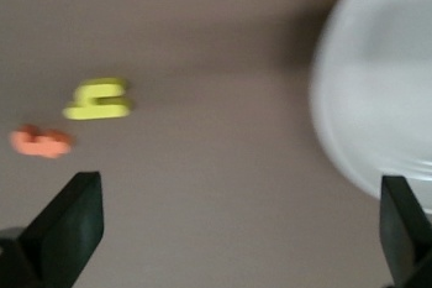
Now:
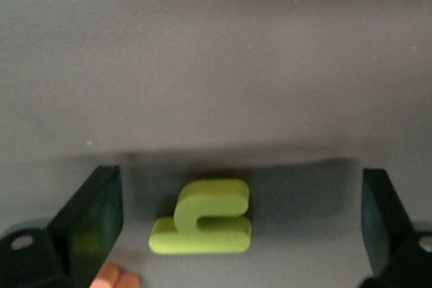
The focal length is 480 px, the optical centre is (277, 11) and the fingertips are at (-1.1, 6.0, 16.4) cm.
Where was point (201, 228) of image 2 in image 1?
[95, 103]
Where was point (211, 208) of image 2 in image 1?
[99, 92]
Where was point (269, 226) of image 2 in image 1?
[146, 98]
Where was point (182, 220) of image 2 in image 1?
[83, 100]
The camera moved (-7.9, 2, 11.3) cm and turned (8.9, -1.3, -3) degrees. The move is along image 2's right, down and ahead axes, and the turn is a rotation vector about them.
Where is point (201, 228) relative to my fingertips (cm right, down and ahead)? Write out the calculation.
In image 1: (95, 103)
Lens distortion: small
With the camera's turn undone = (95, 103) rotated by (-8.9, 1.3, 3) degrees = (93, 172)
Disparity in x = 93 - 201 = -108 px
Pixels from centre = 93 - 277 = -184 px
Depth = (focal length · move right - pixels from centre · move ahead) / disparity = (480 · (-7.9) - (-184) · 11.3) / (-108) = (-3792 - (-2079.2)) / (-108) = -1712.8 / (-108) = 15.9 cm
Right of the camera = (x - centre x) · depth / focal length = (201 - 277) · 15.9 / 480 = -2.5 cm
Down from the camera = (y - centre y) · depth / focal length = (228 - 11) · 15.9 / 480 = 7.2 cm
Offset = (right, down, depth) - fingertips = (-2.5, 7.2, 15.9) - (-1.1, 6.0, 16.4) = (-1.4, 1.2, -0.5) cm
Between the fingers? maybe
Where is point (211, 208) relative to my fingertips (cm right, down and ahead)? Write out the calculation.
In image 1: (99, 92)
Lens distortion: small
With the camera's turn undone = (99, 92) rotated by (-8.9, 1.3, 3) degrees = (99, 161)
Disparity in x = 99 - 211 = -112 px
Pixels from centre = 99 - 277 = -178 px
Depth = (focal length · move right - pixels from centre · move ahead) / disparity = (480 · (-7.9) - (-178) · 11.3) / (-112) = (-3792 - (-2011.4)) / (-112) = -1780.6 / (-112) = 15.9 cm
Right of the camera = (x - centre x) · depth / focal length = (211 - 277) · 15.9 / 480 = -2.2 cm
Down from the camera = (y - centre y) · depth / focal length = (208 - 11) · 15.9 / 480 = 6.5 cm
Offset = (right, down, depth) - fingertips = (-2.2, 6.5, 15.9) - (-1.1, 6.0, 16.4) = (-1.1, 0.5, -0.5) cm
Between the fingers? yes
